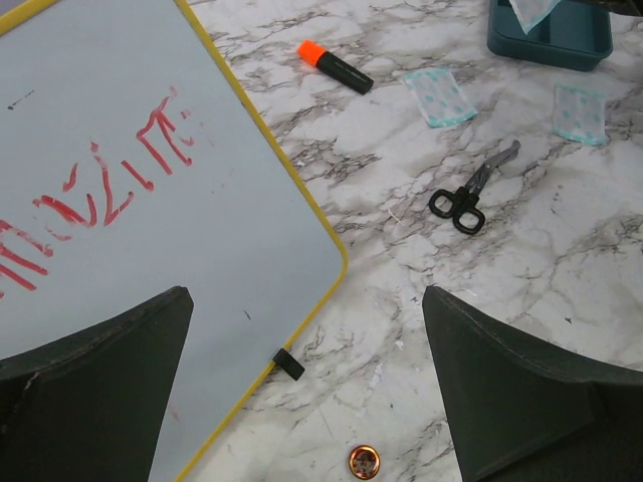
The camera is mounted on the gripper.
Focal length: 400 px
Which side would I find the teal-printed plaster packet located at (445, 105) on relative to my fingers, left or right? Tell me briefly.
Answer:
That's right.
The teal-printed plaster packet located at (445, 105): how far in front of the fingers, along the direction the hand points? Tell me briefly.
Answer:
Still 36.5cm.
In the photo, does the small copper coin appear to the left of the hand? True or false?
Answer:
False.
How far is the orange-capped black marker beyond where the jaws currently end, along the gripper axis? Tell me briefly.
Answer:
About 42.6cm along the axis.
